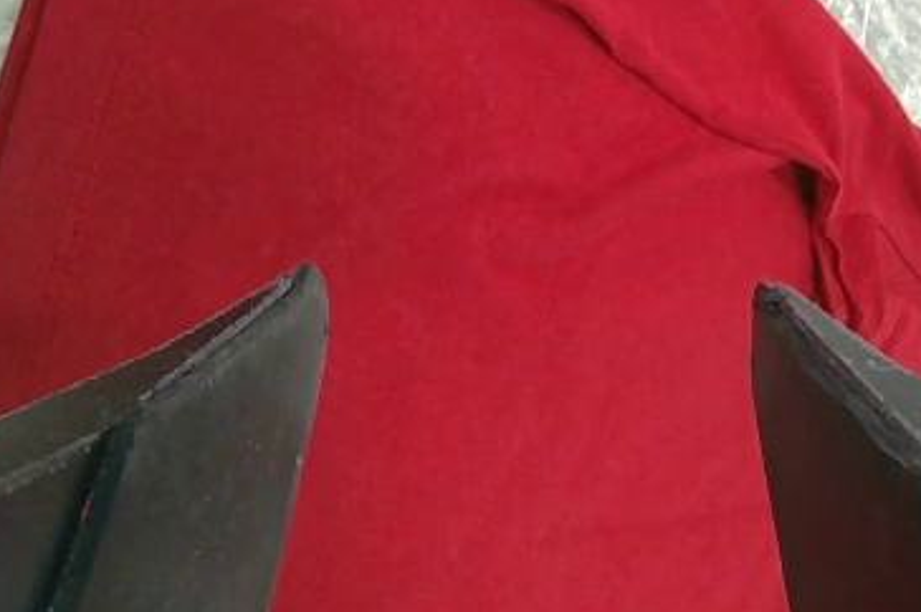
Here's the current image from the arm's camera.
the red cloth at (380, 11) L/R of the gripper	left
forward reach from the gripper tips to the red cloth	15 centimetres
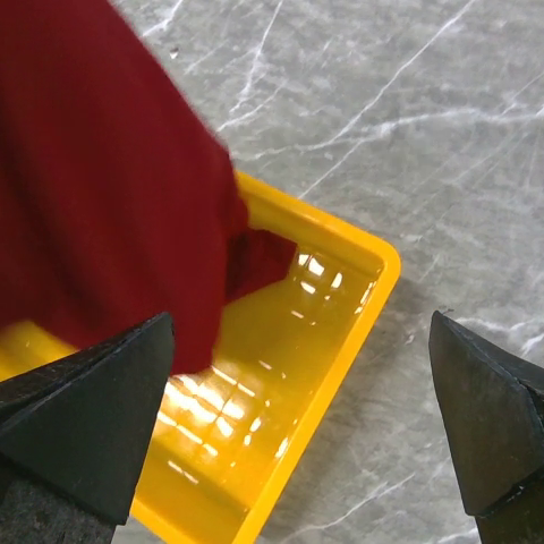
the yellow tray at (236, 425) L/R of the gripper	left
forward reach from the gripper tips to the yellow tray	5 centimetres
